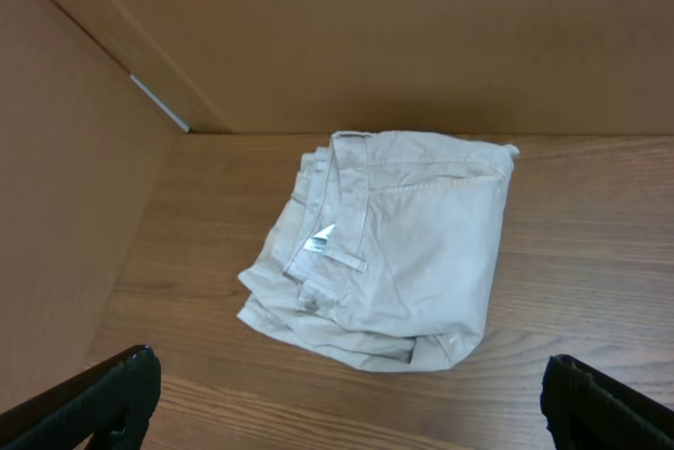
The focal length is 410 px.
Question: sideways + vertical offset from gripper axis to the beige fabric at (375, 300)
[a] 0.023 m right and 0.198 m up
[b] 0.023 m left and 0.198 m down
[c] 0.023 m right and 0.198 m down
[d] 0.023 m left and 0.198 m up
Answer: [c]

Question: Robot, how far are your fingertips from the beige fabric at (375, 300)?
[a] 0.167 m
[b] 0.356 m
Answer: [b]

